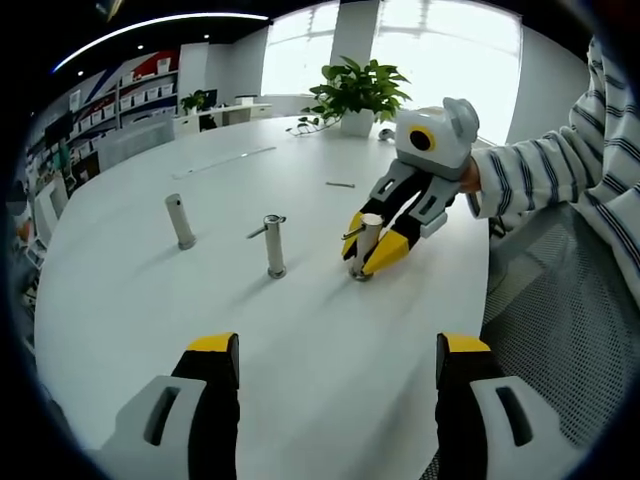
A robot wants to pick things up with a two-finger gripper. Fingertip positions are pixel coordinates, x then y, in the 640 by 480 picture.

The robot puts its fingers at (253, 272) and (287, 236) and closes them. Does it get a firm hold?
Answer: Yes

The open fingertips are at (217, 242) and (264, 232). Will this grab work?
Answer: No

